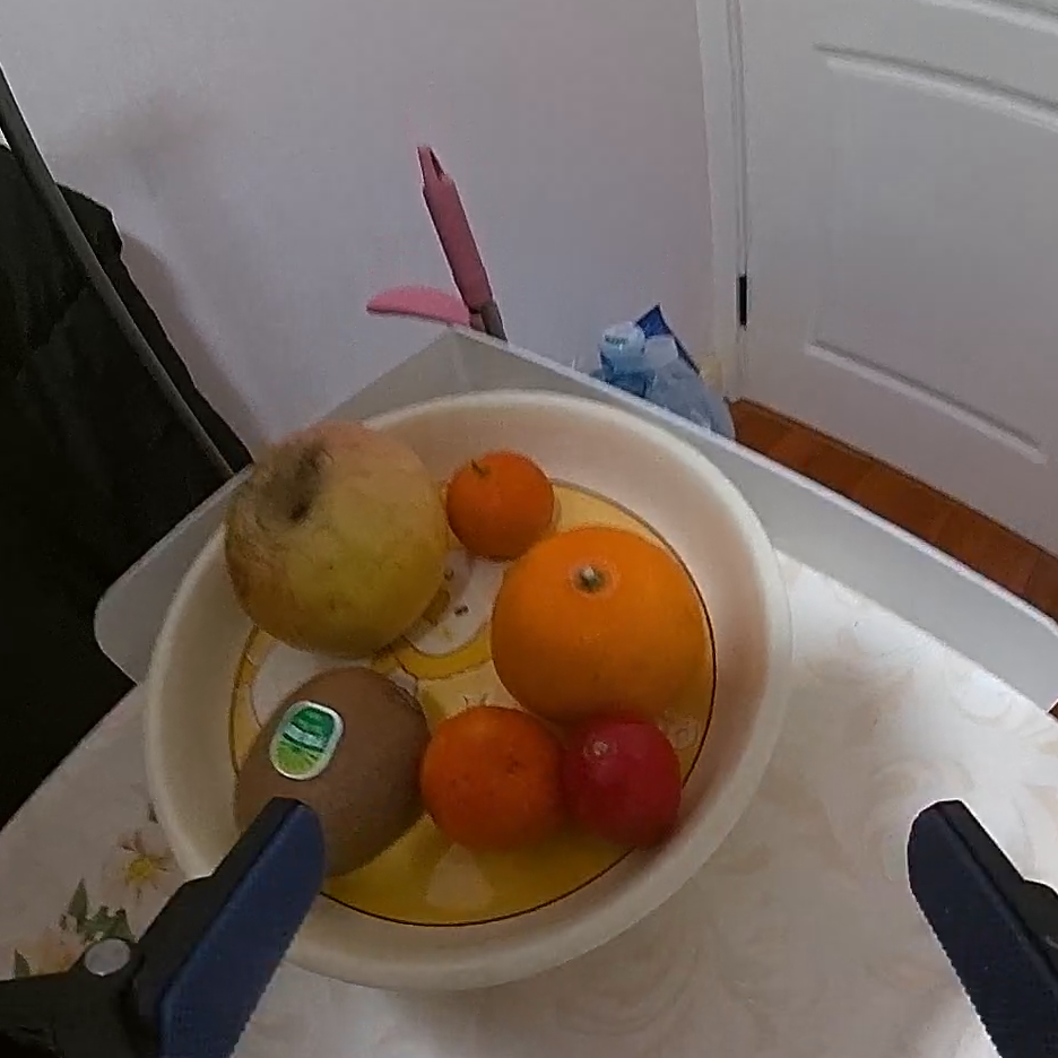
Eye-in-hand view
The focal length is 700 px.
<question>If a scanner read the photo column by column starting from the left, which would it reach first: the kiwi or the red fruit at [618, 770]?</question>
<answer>The kiwi.</answer>
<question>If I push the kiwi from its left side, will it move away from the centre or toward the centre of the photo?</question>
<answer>Toward the centre.</answer>
